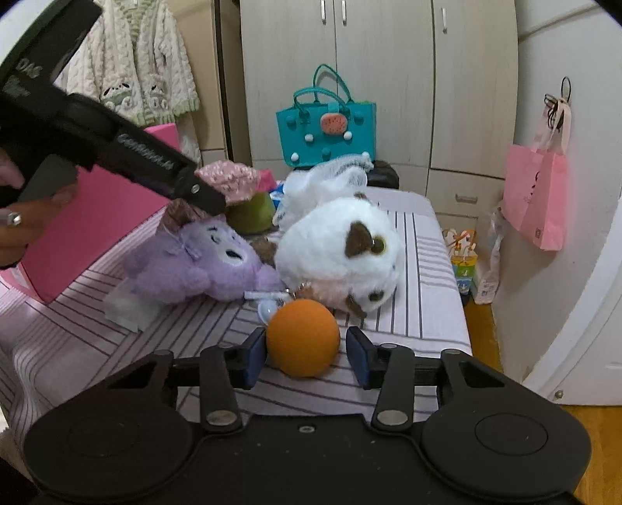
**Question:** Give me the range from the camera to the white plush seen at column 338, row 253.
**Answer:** ~155 millimetres

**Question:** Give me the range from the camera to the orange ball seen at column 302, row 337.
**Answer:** ~140 millimetres

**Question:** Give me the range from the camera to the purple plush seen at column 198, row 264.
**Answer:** ~183 millimetres

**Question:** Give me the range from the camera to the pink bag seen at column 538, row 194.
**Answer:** ~587 millimetres

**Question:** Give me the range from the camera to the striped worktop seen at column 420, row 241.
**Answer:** ~273 millimetres

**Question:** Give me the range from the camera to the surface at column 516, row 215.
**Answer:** ~722 millimetres

